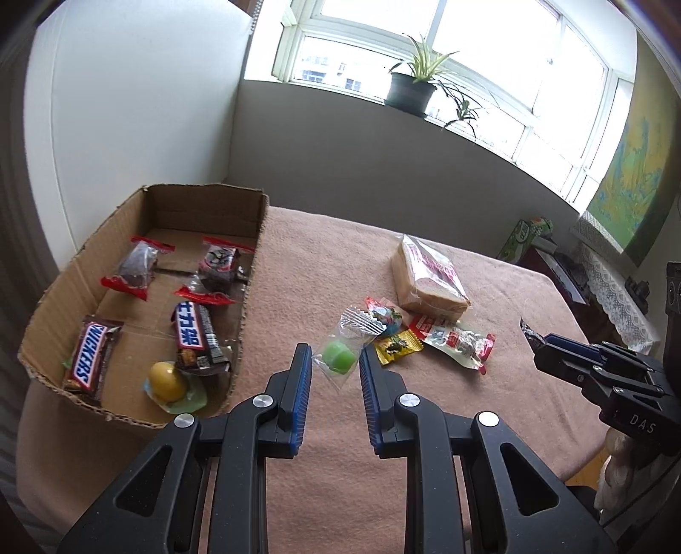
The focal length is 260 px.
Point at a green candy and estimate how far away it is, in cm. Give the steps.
Position in the image: (336, 354)
Endpoints: (326, 346), (350, 368)
Apparent size = √((350 − 326)² + (368 − 346)²) = 33 px
Real size ≈ 1.5 cm
Distance from the camera = focal length × real size / apparent size = 260 × 1.5 / 33 = 11.8 cm
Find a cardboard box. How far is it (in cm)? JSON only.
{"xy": [173, 214], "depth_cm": 27.2}
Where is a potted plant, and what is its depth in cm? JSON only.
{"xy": [410, 93], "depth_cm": 59.1}
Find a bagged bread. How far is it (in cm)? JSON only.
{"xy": [429, 287], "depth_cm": 27.4}
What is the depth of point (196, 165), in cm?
48.2
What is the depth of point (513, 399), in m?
0.220
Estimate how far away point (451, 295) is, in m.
0.273
